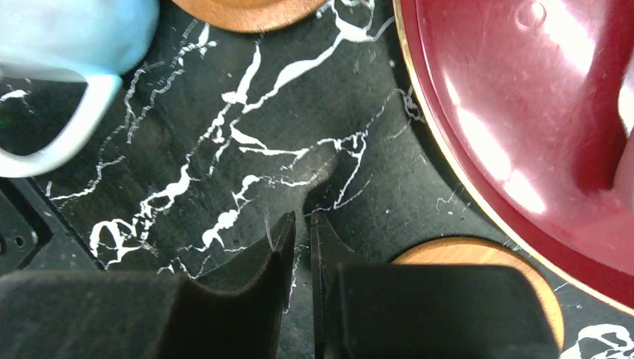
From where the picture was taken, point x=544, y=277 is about 15.2 centimetres away.
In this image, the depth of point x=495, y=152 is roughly 14.2 centimetres.
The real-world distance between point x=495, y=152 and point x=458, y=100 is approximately 2.8 centimetres.
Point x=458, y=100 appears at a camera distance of 14.1 centimetres.
